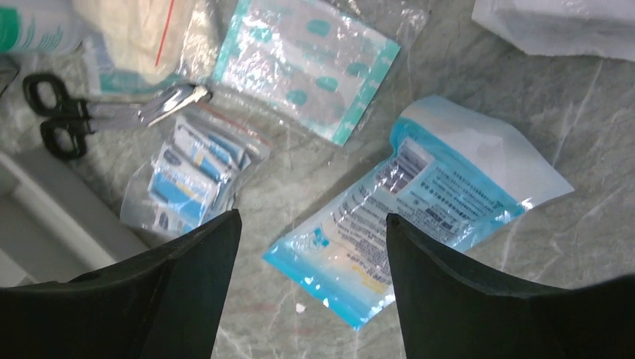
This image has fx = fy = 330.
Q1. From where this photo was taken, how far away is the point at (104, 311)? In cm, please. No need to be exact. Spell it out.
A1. six centimetres

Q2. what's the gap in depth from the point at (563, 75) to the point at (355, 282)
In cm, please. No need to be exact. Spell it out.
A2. seven centimetres

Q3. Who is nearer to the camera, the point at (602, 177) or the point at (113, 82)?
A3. the point at (602, 177)

